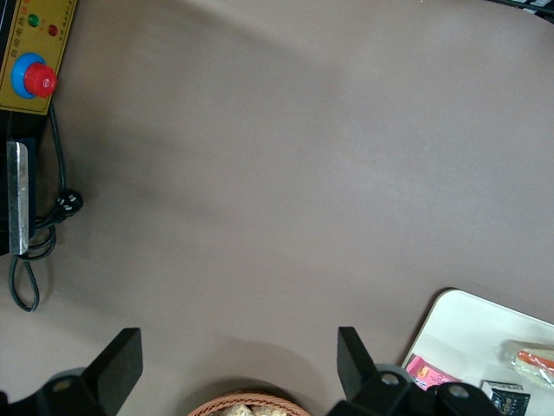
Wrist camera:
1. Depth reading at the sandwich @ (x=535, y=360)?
51.3 cm
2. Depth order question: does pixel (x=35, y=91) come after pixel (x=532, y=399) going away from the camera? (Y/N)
N
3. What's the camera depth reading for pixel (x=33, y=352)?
59.8 cm
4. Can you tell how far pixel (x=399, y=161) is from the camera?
50.8 cm
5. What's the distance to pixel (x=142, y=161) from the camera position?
52.2 cm
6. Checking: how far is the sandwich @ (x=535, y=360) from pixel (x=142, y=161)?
67.9 cm
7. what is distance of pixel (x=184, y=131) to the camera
51.1 cm
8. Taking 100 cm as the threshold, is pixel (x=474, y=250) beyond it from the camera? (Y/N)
N
